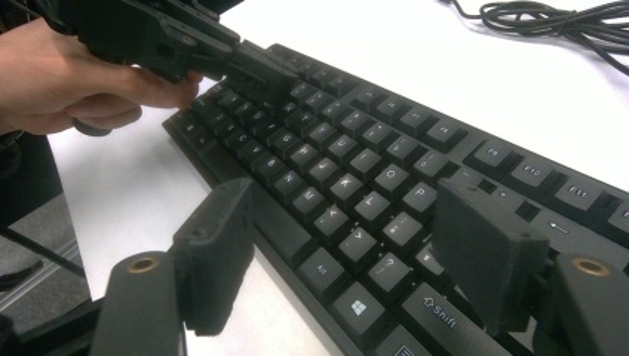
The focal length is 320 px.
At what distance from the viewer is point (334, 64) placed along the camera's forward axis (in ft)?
0.942

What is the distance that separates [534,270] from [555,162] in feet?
0.352

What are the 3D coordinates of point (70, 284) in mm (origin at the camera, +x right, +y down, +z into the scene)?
(-792, 346, 1041)

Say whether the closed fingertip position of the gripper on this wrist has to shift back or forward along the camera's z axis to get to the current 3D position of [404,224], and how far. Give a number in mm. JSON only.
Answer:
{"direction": "forward", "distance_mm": 34}

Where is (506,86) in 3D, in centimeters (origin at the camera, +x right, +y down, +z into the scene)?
(12.9, -6.1, 21.5)

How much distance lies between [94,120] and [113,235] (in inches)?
3.16

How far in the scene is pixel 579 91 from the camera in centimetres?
19.6

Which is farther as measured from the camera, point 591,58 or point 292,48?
point 292,48

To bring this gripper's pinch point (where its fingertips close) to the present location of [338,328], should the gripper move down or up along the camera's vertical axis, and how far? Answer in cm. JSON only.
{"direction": "down", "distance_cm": 5.5}

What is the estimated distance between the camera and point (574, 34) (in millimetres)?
220

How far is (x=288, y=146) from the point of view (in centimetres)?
20.2

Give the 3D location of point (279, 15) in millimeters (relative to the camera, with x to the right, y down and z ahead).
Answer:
(-41, -196, 387)

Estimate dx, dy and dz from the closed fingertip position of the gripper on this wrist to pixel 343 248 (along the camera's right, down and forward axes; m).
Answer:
(0.005, 0.026, 0.036)

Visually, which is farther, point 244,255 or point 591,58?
point 591,58

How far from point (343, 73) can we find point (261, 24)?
7.91 inches

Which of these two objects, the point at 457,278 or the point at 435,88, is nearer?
the point at 457,278

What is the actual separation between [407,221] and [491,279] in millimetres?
76

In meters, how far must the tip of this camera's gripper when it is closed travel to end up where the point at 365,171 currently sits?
0.063

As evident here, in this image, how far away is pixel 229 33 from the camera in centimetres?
20.5

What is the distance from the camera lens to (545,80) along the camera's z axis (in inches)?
8.22

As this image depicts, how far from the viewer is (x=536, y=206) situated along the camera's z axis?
13.5 cm

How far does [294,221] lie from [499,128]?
0.447ft

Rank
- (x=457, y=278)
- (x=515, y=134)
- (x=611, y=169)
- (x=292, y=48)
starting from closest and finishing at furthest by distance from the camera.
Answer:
(x=457, y=278) < (x=611, y=169) < (x=515, y=134) < (x=292, y=48)

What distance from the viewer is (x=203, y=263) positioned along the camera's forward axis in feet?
0.217

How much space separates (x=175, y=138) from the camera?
252 millimetres

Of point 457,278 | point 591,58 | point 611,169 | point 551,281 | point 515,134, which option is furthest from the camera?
point 591,58

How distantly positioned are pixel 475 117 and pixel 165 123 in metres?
0.237
